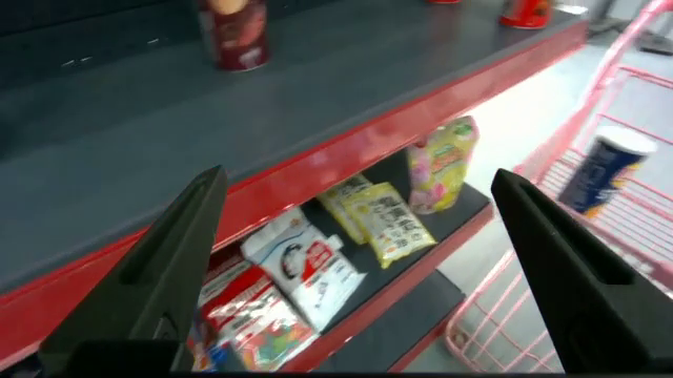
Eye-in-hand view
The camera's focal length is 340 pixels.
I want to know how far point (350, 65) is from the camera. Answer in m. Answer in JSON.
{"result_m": 0.399}
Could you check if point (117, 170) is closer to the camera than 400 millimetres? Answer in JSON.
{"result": true}
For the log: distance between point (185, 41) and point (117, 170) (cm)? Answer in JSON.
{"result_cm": 26.8}
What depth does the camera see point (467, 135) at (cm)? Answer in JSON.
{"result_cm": 71.0}
